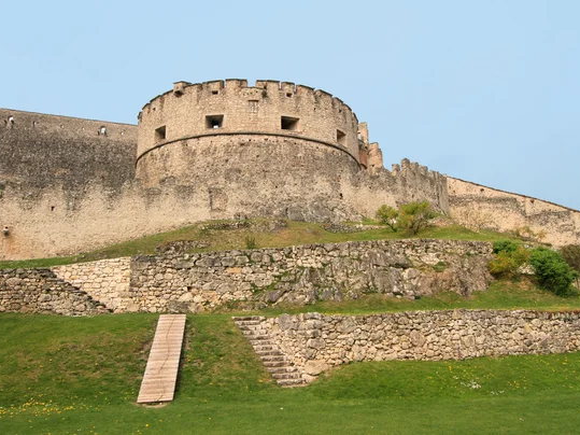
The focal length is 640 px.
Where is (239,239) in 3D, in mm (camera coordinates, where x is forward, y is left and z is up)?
(25367, 2011, -877)

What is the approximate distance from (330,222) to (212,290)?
37.7 ft

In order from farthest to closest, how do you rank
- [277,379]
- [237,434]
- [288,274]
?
1. [288,274]
2. [277,379]
3. [237,434]

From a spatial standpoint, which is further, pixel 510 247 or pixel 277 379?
pixel 510 247

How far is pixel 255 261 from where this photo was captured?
67.6 feet

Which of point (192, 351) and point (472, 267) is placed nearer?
point (192, 351)

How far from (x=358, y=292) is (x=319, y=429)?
30.8 feet

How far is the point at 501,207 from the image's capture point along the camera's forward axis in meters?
42.5

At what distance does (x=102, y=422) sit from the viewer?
11.6m

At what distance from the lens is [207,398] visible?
1332 centimetres

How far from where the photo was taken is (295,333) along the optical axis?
16203mm

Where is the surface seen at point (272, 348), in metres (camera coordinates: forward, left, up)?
(16.00, 0.43, -3.28)

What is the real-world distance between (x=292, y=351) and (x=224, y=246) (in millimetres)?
9313

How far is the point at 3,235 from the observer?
2649 cm

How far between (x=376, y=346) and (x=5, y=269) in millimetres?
11349

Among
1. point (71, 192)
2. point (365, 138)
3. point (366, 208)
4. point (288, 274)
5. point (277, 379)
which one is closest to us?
point (277, 379)

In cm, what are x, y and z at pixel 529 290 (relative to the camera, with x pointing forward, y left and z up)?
(2208, -835, -253)

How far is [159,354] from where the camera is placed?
14761 millimetres

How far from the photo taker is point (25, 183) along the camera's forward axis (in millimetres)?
27204

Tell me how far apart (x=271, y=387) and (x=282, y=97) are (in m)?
21.0

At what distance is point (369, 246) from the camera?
21924 mm

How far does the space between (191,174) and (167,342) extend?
1735 centimetres
